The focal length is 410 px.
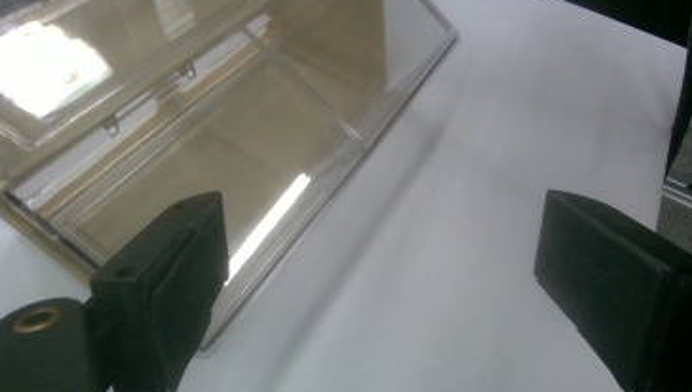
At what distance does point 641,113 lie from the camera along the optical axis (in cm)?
38.4

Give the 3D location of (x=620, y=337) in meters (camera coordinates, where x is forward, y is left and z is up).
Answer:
(0.072, -0.048, -0.025)

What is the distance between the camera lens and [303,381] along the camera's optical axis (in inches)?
9.16

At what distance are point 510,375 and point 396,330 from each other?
7.1 centimetres

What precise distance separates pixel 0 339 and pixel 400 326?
0.223 m

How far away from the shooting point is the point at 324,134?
0.329m

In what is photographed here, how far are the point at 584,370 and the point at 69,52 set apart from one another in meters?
0.321

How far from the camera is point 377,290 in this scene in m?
0.266

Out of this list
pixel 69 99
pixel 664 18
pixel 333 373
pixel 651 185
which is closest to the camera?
pixel 69 99

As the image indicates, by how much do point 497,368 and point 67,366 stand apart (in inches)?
9.68

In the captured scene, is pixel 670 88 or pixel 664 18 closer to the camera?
pixel 670 88

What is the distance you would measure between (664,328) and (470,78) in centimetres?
35.5

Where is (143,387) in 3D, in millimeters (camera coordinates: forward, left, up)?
(67, 33, -31)

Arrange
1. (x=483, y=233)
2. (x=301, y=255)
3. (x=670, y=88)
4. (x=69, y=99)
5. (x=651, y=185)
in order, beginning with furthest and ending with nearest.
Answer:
(x=670, y=88)
(x=651, y=185)
(x=483, y=233)
(x=301, y=255)
(x=69, y=99)

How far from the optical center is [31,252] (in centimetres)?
25.3

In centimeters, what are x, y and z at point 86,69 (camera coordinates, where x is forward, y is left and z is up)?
(16.8, 10.8, 5.3)

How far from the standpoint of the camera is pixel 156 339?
66 mm

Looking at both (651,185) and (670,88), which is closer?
(651,185)

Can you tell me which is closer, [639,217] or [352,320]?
[352,320]

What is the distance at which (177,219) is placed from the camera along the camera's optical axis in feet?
0.265

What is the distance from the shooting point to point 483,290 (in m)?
0.274

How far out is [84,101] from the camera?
15.9cm

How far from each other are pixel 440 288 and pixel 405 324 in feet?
0.113
